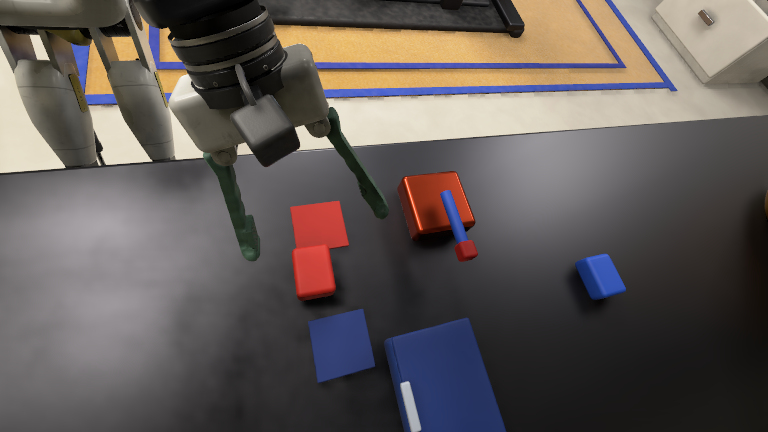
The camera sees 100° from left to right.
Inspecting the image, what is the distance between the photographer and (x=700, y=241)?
2.540ft

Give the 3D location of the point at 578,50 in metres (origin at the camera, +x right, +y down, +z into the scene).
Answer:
(1.636, -1.392, 2.717)

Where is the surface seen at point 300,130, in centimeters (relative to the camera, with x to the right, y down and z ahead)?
(-46.1, -47.2, 178.5)

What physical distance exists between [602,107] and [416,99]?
152.7 centimetres

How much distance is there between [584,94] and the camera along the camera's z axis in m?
2.499

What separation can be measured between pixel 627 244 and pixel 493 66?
2015 mm

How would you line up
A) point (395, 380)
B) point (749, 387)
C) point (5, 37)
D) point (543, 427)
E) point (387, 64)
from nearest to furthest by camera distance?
point (395, 380) < point (543, 427) < point (749, 387) < point (5, 37) < point (387, 64)

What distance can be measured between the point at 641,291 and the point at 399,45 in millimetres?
2107

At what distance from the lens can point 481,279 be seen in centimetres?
60.4

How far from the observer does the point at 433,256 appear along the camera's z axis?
602 millimetres

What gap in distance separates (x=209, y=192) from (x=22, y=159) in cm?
154.2

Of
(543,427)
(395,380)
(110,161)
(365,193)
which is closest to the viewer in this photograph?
(365,193)

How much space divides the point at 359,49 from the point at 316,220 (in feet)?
6.292

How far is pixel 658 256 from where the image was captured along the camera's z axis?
0.725m

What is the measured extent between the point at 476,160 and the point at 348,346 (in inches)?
18.61

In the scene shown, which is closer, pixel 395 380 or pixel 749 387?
pixel 395 380

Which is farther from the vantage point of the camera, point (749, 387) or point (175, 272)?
point (749, 387)

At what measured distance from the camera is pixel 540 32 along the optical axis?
8.860 ft

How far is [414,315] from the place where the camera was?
54.9 cm

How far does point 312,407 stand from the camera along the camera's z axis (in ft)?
1.518

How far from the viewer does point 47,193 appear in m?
0.500

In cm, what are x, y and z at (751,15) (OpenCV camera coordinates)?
(291.8, -159.2, 256.5)

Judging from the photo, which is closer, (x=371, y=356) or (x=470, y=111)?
(x=371, y=356)
